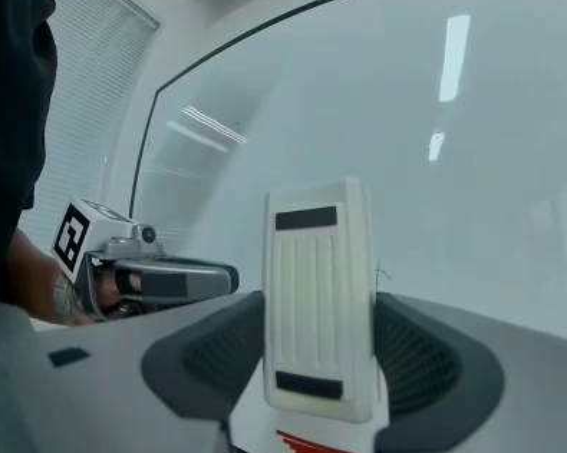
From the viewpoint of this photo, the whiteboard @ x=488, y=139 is 6.5 in away.
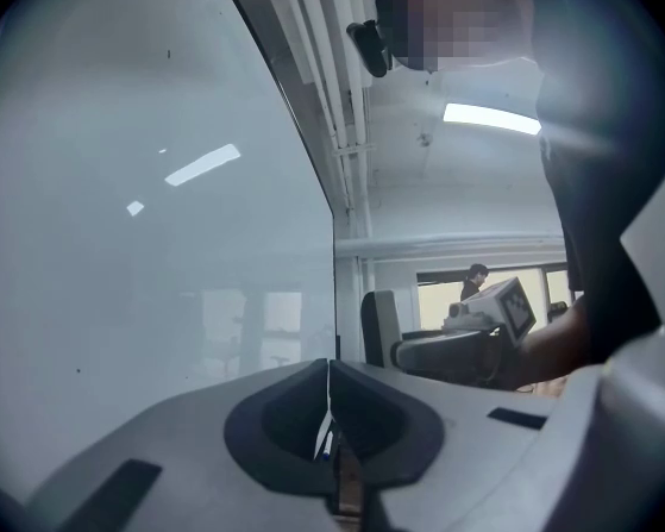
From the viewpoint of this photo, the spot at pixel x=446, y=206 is 95.9 in away.
